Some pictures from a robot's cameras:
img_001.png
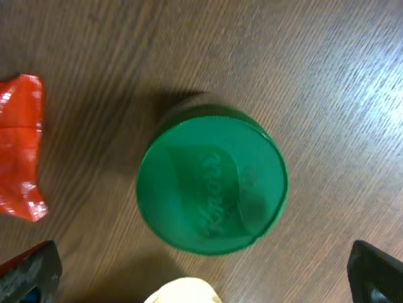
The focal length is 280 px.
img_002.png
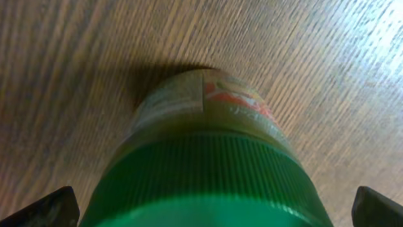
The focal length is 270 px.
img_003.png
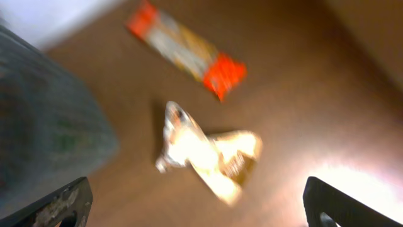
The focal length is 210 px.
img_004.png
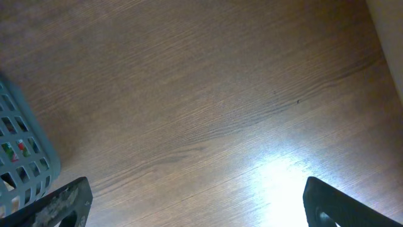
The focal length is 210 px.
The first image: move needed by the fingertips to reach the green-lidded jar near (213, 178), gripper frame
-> Right: 0.3 cm, up: 1.3 cm, forward: 3.1 cm.
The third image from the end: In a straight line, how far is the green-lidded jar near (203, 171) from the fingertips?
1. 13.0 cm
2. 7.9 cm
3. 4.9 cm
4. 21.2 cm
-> 3. 4.9 cm
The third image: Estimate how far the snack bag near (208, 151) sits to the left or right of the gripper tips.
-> Right: 1.5 cm.
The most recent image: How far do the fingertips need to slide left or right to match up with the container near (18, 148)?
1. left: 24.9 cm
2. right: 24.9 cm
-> 1. left: 24.9 cm
